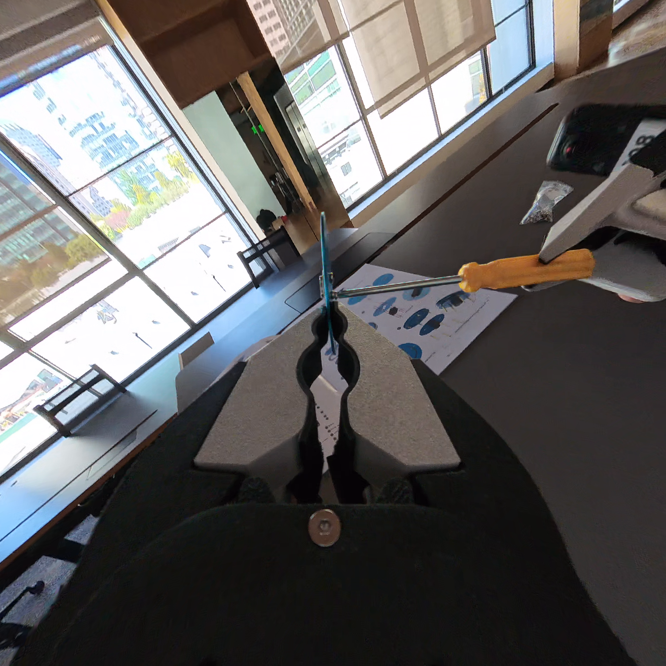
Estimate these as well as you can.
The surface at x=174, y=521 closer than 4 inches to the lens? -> yes
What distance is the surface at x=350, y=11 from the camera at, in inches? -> The depth is 122.4 inches.
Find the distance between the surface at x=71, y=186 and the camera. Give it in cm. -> Roughly 250.7 centimetres from the viewpoint.
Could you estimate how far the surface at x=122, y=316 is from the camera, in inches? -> Depth: 119.1 inches.
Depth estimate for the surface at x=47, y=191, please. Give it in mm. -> 2433 millimetres or so.
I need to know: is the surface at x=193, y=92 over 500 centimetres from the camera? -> no
